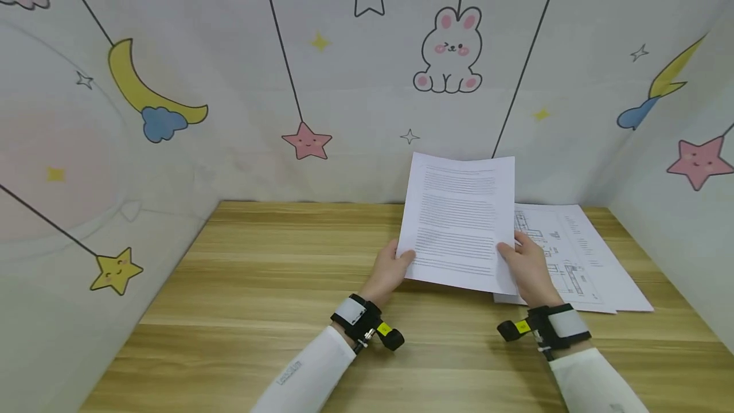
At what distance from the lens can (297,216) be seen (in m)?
0.702

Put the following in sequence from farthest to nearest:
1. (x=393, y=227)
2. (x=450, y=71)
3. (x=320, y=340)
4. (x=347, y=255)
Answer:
(x=393, y=227) → (x=347, y=255) → (x=450, y=71) → (x=320, y=340)

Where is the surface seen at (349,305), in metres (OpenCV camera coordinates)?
(-0.032, 0.163, 0.415)

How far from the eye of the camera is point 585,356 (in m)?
0.361

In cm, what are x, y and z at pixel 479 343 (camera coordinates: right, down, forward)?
(18.2, 25.7, 47.3)

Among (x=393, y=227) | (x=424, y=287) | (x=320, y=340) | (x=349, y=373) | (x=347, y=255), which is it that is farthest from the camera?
(x=393, y=227)

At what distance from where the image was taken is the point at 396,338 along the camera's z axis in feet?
1.387

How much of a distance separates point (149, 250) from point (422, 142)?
591 mm

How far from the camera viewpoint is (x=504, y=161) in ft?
1.845

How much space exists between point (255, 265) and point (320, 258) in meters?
0.135

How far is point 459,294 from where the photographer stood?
531mm

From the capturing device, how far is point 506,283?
1.590ft

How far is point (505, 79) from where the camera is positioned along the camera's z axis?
19.07 inches

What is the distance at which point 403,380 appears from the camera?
1.392ft

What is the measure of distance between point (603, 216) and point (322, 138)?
2.345 feet

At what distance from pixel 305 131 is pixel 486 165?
376 mm

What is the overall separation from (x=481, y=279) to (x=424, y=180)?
0.237 m

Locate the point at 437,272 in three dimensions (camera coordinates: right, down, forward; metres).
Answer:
(0.118, 0.132, 0.502)

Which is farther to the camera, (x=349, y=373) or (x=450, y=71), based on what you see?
(x=450, y=71)

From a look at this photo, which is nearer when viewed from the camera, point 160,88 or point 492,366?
point 492,366

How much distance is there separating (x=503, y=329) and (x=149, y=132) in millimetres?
741

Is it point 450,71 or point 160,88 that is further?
point 160,88

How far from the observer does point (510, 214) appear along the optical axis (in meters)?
0.521
